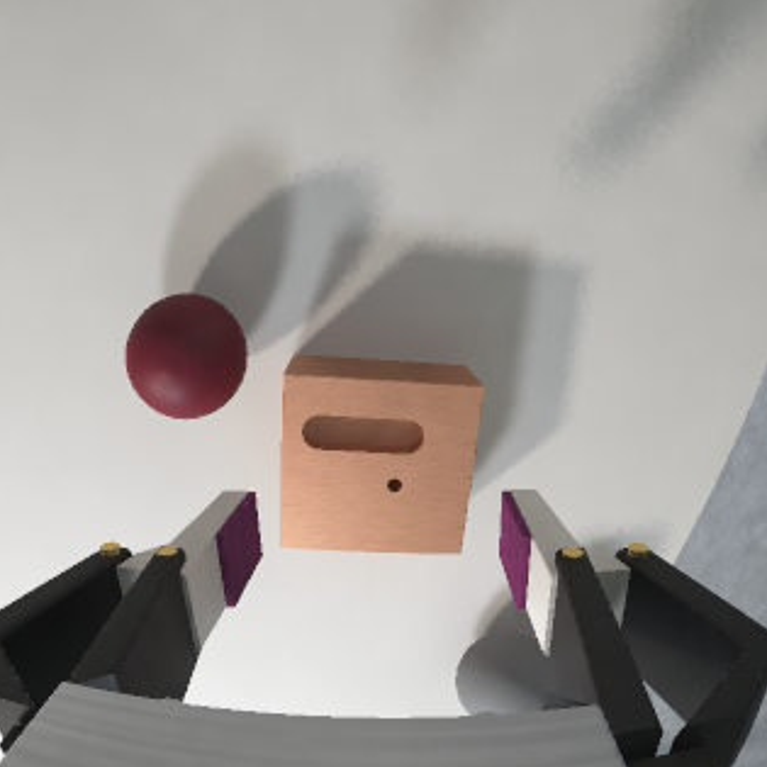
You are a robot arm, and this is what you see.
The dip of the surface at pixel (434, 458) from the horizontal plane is 1°.
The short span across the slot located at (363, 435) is 0.6in.
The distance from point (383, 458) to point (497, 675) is 5.1in.
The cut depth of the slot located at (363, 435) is 0.3in.
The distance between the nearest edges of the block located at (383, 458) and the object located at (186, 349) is 0.7in.
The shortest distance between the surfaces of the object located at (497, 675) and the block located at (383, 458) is 2.7in.
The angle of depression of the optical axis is 75°.
